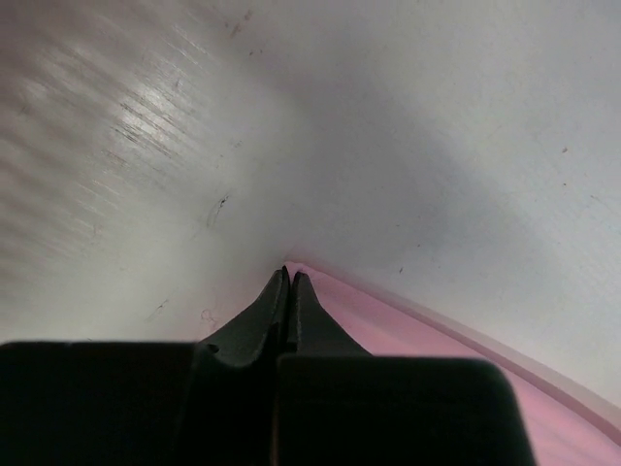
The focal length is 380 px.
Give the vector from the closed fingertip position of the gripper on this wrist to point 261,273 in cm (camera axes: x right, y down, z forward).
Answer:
(-1.3, -0.3, 0.3)

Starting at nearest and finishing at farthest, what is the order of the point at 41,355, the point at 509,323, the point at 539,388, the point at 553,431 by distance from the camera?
the point at 41,355 → the point at 509,323 → the point at 539,388 → the point at 553,431

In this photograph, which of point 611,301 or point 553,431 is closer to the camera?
point 611,301

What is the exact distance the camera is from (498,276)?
0.561 feet

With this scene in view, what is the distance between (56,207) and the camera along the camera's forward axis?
125 mm

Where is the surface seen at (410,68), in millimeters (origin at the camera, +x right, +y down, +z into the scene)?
(31, -50, 114)

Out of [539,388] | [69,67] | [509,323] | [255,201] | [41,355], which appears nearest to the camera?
[41,355]

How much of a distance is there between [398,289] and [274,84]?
10.1 centimetres

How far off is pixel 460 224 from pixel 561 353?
0.128 metres

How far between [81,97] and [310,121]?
0.218 ft

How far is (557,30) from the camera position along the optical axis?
0.371ft

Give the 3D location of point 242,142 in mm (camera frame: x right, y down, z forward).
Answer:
(-21, -30, 121)

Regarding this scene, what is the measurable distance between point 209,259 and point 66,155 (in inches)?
2.28

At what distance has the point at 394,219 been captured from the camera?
0.478 ft

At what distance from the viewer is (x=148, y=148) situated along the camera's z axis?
118 millimetres

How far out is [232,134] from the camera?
0.119 metres

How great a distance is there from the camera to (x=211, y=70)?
10.7 cm

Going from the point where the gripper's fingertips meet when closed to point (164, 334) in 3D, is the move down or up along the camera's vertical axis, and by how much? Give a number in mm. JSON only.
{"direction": "down", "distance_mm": 26}

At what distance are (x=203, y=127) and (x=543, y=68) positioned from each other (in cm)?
10.9

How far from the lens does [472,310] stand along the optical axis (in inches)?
7.17

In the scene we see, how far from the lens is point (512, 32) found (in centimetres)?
11.2

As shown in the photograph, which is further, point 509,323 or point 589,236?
point 509,323

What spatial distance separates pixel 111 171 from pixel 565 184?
0.165m

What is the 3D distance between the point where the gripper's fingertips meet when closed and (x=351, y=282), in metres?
0.027

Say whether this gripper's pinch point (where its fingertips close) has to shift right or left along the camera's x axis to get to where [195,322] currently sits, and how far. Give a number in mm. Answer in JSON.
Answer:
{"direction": "left", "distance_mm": 43}

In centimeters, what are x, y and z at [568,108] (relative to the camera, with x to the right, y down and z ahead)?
(8.8, -4.3, 12.8)

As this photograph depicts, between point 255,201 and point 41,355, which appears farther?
point 255,201
